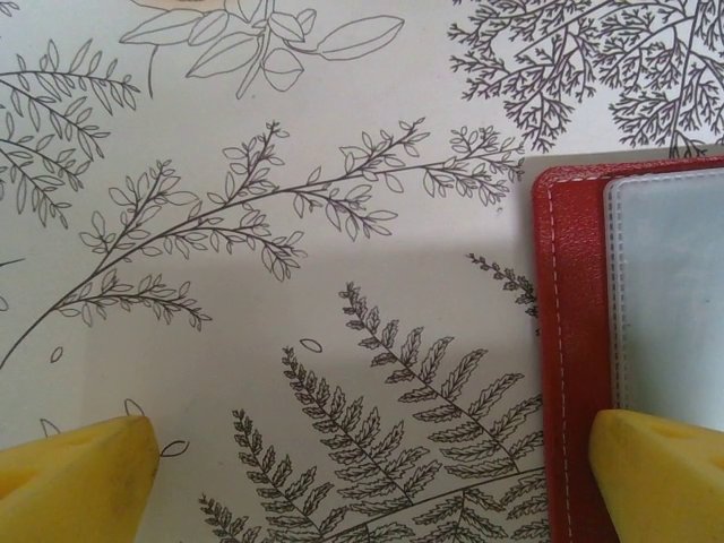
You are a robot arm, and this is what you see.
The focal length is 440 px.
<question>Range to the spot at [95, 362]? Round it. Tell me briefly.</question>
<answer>Looks like 4 inches.</answer>
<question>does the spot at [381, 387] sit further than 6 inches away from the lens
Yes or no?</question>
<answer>no</answer>
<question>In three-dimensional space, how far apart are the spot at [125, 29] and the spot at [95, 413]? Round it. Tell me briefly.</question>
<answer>Straight line: 3 inches.</answer>
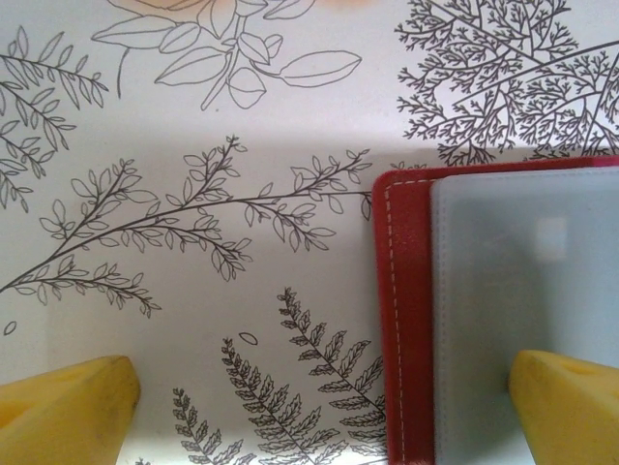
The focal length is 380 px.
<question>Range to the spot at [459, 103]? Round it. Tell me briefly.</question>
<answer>Looks like 4 inches.</answer>
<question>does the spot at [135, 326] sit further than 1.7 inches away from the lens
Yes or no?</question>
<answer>yes</answer>
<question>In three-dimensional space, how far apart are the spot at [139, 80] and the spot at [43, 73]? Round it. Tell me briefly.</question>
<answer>Straight line: 1 inch.</answer>
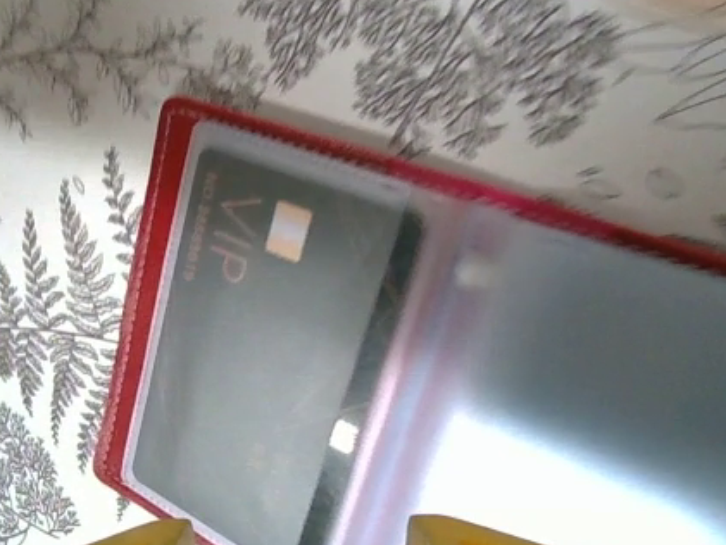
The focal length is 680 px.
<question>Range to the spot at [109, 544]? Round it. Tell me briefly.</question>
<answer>Looks like 3 inches.</answer>
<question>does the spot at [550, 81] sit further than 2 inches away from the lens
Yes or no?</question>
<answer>yes</answer>
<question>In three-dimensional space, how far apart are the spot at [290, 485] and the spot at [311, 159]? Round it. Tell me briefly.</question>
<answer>Straight line: 3 inches.</answer>
